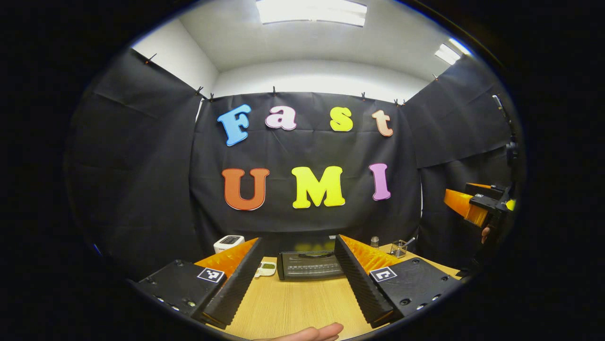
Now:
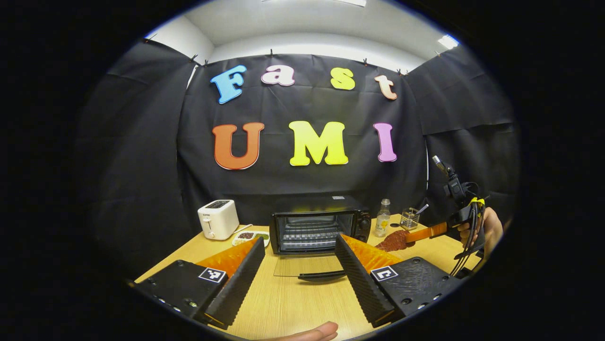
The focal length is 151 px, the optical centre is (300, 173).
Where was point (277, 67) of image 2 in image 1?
[279, 109]
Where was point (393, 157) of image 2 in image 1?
[387, 195]
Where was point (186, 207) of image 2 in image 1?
[198, 238]
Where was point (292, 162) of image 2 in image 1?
[294, 205]
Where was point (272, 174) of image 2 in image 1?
[277, 214]
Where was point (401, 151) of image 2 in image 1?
[394, 188]
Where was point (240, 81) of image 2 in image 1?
[245, 123]
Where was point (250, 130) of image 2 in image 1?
[257, 175]
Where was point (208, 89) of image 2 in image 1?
[215, 128]
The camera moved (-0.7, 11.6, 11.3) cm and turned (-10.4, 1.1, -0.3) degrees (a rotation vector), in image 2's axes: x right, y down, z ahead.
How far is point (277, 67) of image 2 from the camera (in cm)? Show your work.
Match in image 1: (279, 109)
Lens distortion: too large to triangulate
Depth ≈ 77.7 cm
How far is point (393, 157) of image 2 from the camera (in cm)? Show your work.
Match in image 1: (387, 195)
Lens distortion: too large to triangulate
Depth ≈ 84.6 cm
